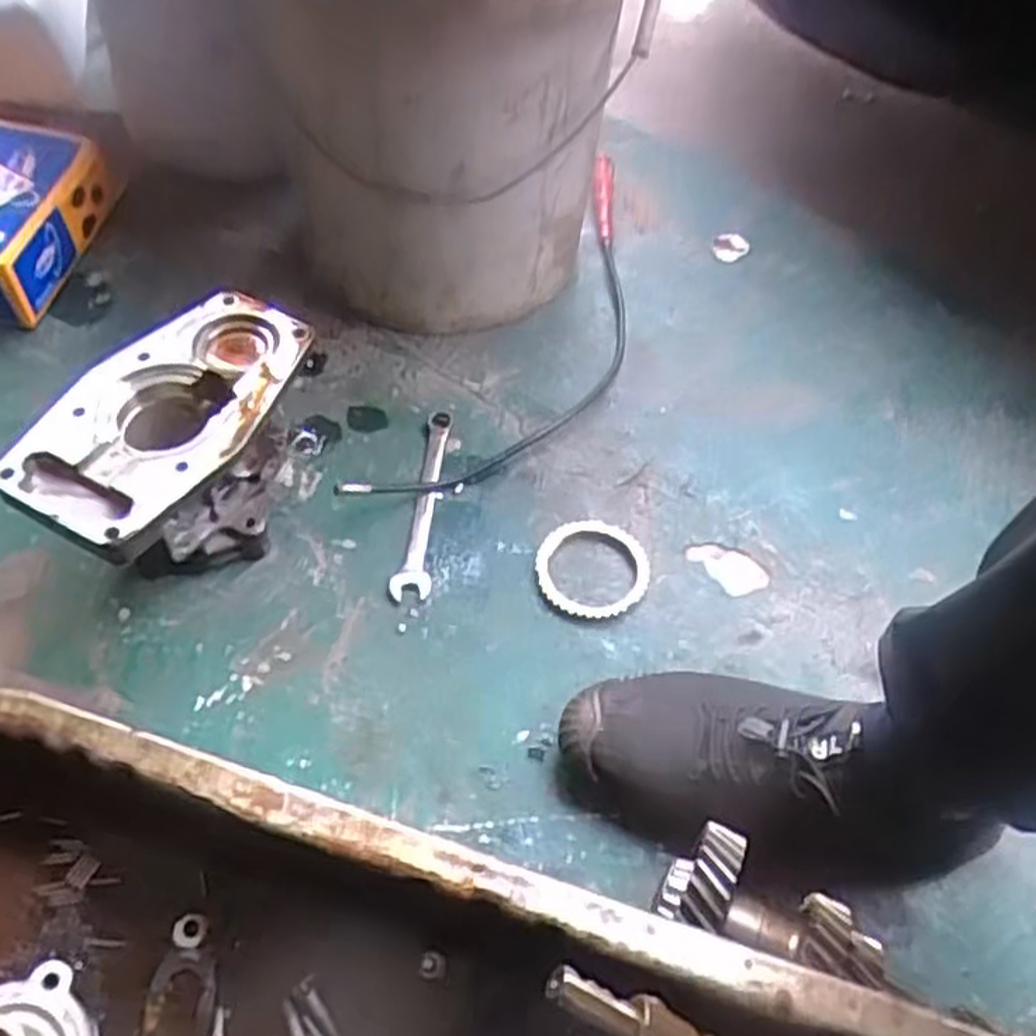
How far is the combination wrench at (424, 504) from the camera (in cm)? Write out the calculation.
Opposite edges: (447, 413), (400, 603)
Real span parallel to the image plane: about 14.5 cm
Span in pixels = sqrt((447 - 400)^2 + (603 - 413)^2) = 196 px
Focal length: about 930 px
Depth = focal length * real span / span in pixels = 930 * 14.5 / 196 = 68.8 cm
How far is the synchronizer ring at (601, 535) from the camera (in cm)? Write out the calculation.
Opposite edges: (534, 570), (650, 570)
Real span parallel to the image plane: about 8.3 cm
Span in pixels = 650 - 534 = 116 px
Depth = focal length * real span / span in pixels = 930 * 8.3 / 116 = 66.5 cm
